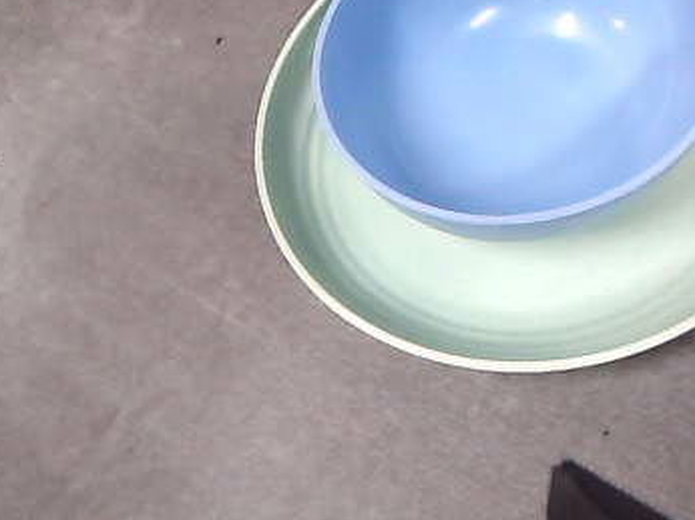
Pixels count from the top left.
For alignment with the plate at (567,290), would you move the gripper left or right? Right
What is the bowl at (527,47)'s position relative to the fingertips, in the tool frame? Right by 10.7 centimeters / up by 2.6 centimeters / forward by 27.0 centimeters
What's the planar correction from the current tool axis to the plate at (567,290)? Right by 10.8 centimeters / down by 4.8 centimeters
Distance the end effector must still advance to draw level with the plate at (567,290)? Roughly 19.3 centimeters
